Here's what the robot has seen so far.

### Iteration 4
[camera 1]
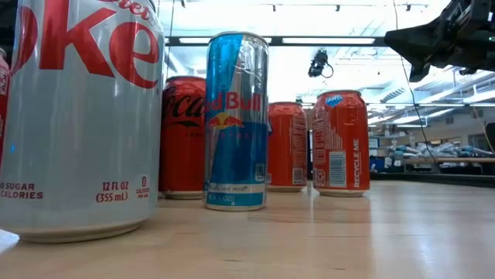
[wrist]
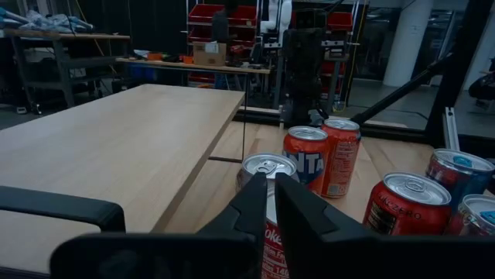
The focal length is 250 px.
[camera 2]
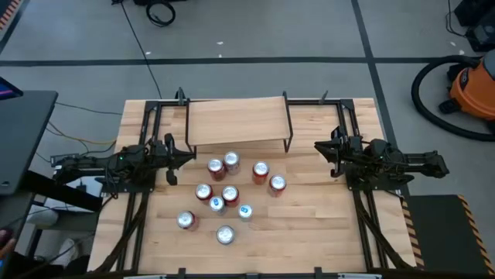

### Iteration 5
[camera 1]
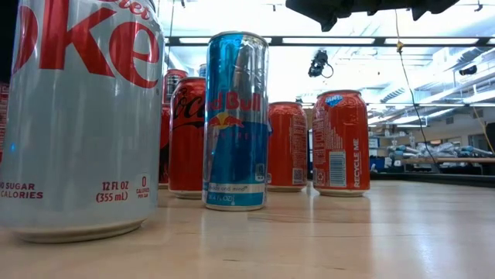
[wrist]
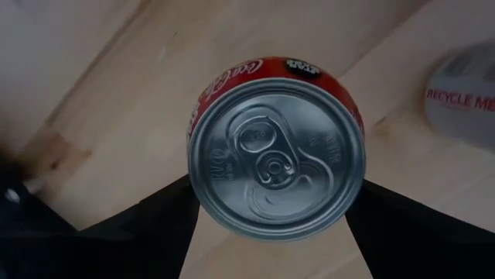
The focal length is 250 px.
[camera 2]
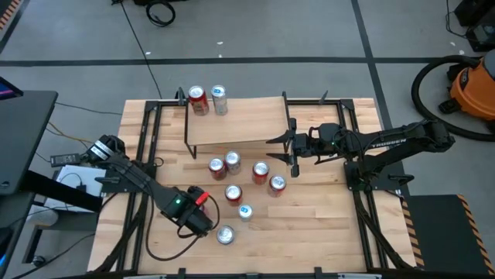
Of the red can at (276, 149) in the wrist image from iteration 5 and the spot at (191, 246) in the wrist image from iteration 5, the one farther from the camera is the spot at (191, 246) in the wrist image from iteration 5.
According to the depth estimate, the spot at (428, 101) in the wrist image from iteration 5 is 175 mm from the camera.
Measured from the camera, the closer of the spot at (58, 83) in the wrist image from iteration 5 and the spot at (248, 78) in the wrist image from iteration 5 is the spot at (248, 78) in the wrist image from iteration 5.
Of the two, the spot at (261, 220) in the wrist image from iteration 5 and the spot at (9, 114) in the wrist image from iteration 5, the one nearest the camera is the spot at (261, 220) in the wrist image from iteration 5.
